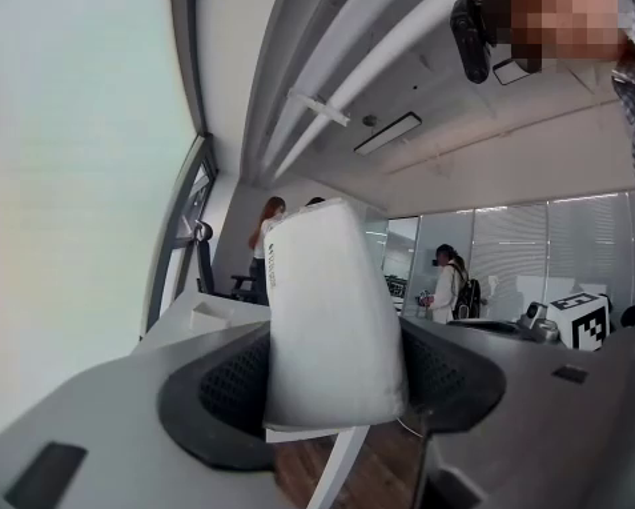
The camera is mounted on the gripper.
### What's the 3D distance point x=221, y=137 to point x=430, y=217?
3.52 metres

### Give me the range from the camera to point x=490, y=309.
2.14 metres

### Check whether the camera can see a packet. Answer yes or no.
yes

